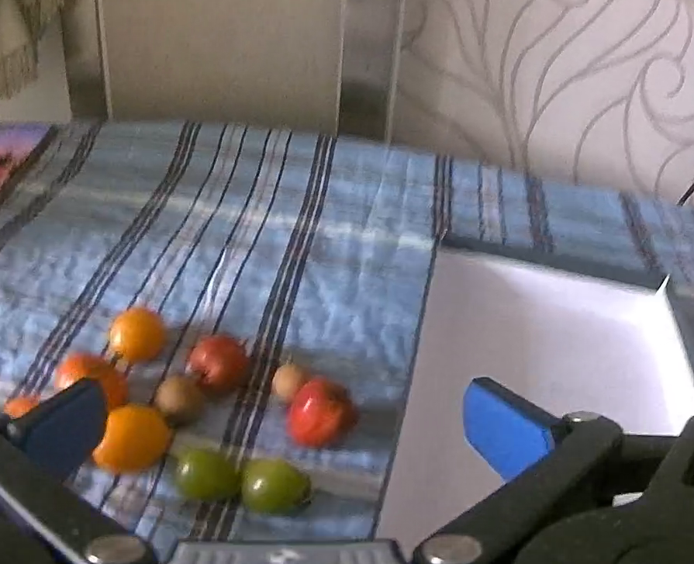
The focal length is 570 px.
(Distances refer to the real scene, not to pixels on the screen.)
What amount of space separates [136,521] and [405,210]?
0.323 metres

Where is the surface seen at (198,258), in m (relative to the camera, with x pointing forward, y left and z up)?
(0.397, 0.104, 0.016)

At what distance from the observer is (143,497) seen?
246mm

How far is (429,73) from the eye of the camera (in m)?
0.610

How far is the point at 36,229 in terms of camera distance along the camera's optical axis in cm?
40.9

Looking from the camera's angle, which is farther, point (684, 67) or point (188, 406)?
point (684, 67)

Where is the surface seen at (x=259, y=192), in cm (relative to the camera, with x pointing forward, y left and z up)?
(47.1, 7.2, 7.5)

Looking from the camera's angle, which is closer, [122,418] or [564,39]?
[122,418]

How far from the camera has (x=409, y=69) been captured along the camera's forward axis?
61.0cm

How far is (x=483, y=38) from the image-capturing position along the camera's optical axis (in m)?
0.575

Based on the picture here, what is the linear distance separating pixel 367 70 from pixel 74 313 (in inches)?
14.90

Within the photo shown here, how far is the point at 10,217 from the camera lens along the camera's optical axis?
417 millimetres

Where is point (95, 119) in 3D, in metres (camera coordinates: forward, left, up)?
(0.635, 0.304, 0.197)

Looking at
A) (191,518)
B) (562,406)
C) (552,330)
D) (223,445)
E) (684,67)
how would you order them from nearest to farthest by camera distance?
(191,518) → (223,445) → (562,406) → (552,330) → (684,67)

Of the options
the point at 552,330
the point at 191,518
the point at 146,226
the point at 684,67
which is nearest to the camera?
the point at 191,518

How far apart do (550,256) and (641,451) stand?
0.304 metres

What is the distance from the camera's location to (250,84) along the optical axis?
595 millimetres

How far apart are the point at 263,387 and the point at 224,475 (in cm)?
7.3

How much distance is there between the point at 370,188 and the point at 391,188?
19 millimetres

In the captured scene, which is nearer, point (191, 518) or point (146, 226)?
point (191, 518)

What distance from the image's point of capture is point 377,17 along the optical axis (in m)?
0.527

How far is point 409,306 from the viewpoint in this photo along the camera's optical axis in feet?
1.236

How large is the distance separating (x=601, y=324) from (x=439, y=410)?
0.144m
